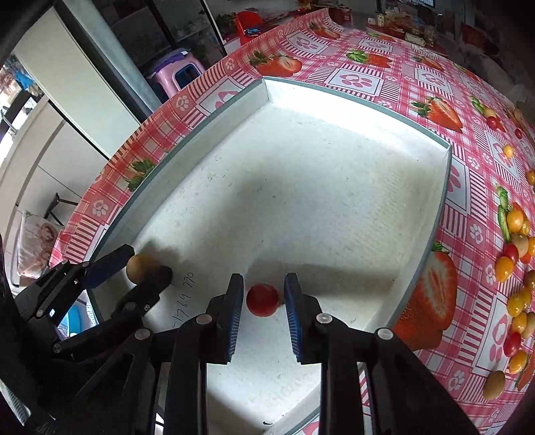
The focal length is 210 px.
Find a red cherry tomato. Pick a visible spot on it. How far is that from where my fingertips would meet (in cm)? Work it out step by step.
Where the fingertips would meet: pixel (263, 285), depth ≈ 12.9 cm
Red cherry tomato: pixel (262, 299), depth ≈ 11.5 cm
Forward = object depth - fingertip depth = 11.5 - 12.9 = -1.4 cm
Right of the fingertips ≈ -0.1 cm
Down from the fingertips ≈ 0.5 cm
Total distance = √(forward² + right² + down²) = √((-1.4)² + (-0.1)² + 0.5²) = 1.5 cm
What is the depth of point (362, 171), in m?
0.148
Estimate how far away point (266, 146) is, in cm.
18.2
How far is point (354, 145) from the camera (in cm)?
16.0
